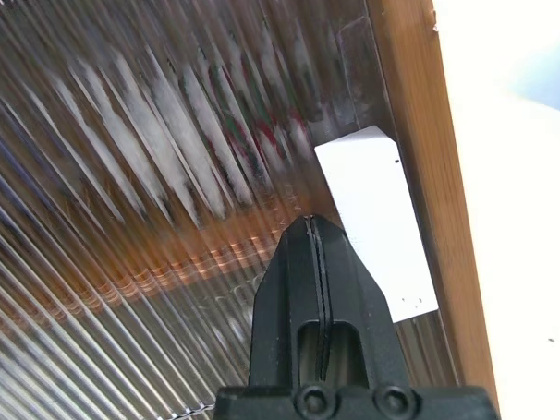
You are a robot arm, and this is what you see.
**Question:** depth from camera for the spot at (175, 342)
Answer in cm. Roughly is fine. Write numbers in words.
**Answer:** fourteen centimetres

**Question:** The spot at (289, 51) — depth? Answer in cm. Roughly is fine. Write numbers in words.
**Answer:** nine centimetres

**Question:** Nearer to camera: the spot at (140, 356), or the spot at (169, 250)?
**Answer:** the spot at (169, 250)

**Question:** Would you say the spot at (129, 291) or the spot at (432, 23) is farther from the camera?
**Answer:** the spot at (129, 291)

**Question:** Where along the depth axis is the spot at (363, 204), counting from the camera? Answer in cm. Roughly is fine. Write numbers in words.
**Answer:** nine centimetres

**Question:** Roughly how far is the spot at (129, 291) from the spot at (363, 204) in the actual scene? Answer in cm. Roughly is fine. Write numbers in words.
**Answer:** nine centimetres

